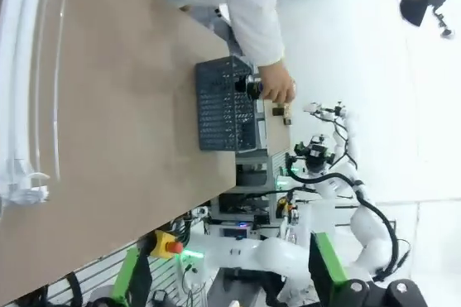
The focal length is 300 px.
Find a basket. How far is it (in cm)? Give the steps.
Location: (226, 109)
Endpoints: (223, 58), (228, 151)
Size in the image = sqrt((228 - 223)^2 + (151 - 58)^2) = 93 px
Real size ≈ 28.3 cm
Depth = focal length * real size / size in the image = 300 * 28.3 / 93 = 91.3 cm
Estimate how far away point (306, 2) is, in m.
3.99
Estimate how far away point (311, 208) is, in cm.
288.3
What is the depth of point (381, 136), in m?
3.78
